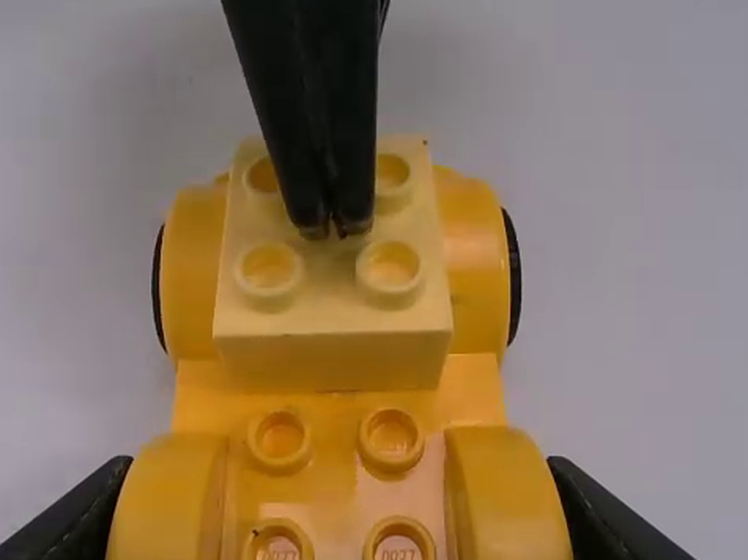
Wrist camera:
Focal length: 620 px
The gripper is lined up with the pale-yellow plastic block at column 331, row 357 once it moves 0.00 m to the left and 0.02 m up.
